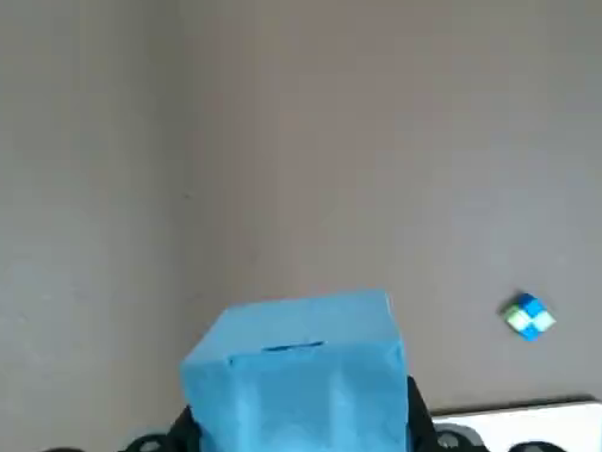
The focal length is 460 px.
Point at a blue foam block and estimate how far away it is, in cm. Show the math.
Pixel: (296, 382)
Opposite edges: (197, 421), (407, 396)
Size in pixels = √((407 - 197)² + (421 - 396)²) = 211 px
Physical size ≈ 5.7 cm
Depth = focal length · physical size / size in pixels = 460 · 5.7 / 211 = 12.4 cm
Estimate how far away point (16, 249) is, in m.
0.492
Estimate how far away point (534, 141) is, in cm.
52.4
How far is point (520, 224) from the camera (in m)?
0.541
